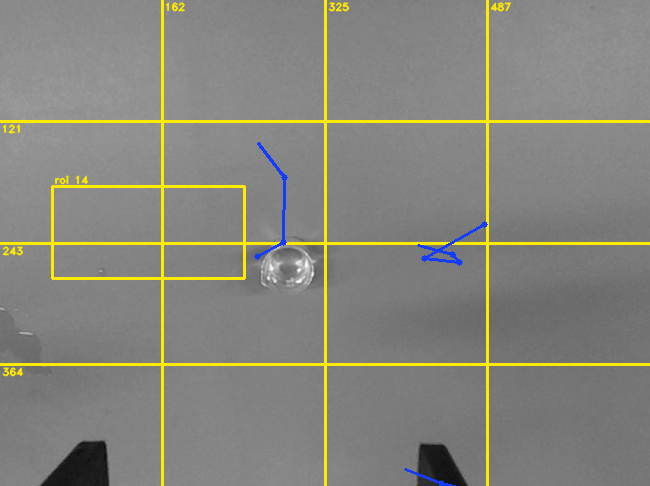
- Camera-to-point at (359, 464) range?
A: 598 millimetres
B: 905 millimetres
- A: 598 millimetres
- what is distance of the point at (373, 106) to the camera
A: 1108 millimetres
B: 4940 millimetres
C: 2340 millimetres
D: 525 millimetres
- D: 525 millimetres
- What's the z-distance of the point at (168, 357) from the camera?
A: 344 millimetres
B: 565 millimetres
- B: 565 millimetres
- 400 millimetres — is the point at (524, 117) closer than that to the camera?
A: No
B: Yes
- A: No
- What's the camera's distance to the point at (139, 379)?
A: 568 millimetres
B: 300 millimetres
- A: 568 millimetres
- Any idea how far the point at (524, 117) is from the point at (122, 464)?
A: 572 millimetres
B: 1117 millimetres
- A: 572 millimetres
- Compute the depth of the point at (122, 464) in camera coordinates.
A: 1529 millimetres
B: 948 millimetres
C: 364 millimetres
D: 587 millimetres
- D: 587 millimetres
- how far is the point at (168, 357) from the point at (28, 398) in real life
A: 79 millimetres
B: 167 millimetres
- B: 167 millimetres
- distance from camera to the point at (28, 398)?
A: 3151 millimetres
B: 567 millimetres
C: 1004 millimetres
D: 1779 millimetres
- B: 567 millimetres
